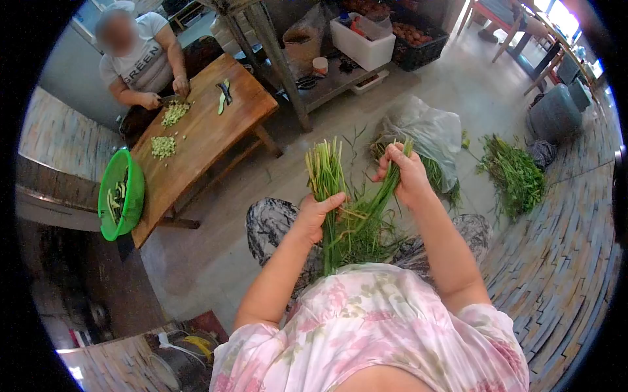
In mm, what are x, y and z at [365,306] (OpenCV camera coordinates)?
(71, 176, 284)

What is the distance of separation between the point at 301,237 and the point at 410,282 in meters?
0.206

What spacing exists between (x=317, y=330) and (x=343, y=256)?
59.6 cm

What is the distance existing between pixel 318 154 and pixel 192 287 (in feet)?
3.652

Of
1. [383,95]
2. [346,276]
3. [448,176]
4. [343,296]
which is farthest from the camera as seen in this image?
[383,95]

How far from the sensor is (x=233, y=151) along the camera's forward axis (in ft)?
2.259

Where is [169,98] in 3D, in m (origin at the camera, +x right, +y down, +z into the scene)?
(-0.669, -0.435, 0.614)

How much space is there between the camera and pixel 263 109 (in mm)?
593

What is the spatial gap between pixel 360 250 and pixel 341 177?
531 mm

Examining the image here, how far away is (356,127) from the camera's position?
3.025ft

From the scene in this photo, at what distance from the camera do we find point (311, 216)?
35.6 cm

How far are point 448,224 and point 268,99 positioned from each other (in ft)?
2.031

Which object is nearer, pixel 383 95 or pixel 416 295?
pixel 416 295

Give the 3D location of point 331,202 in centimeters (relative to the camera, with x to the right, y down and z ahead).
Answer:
(1.8, 0.9, 36.3)

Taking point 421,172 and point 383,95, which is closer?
point 421,172

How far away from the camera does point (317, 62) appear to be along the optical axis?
2.563ft

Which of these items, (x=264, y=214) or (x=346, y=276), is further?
(x=264, y=214)

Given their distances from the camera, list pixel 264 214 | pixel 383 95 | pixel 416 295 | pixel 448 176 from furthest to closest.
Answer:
pixel 383 95 > pixel 448 176 > pixel 264 214 > pixel 416 295

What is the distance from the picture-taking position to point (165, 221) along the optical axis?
0.789m

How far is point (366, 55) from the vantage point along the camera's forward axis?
763mm

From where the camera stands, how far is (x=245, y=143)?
68.0 centimetres

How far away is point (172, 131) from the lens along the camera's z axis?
654 mm

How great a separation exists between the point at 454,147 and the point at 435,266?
711 millimetres
